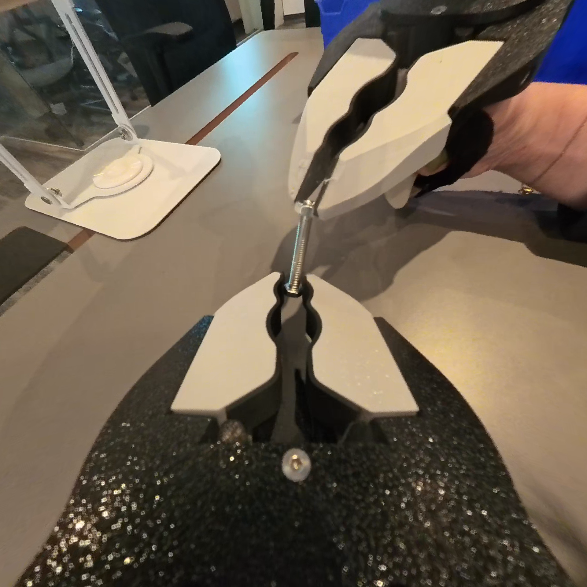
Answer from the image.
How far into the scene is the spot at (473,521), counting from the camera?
1.7 inches
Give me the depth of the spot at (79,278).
9.1 inches
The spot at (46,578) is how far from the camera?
1.6 inches
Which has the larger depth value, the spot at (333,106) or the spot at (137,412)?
The spot at (333,106)
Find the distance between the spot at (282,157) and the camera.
11.6 inches
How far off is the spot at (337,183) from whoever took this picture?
3.8 inches
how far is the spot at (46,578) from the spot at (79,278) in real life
10.2 inches
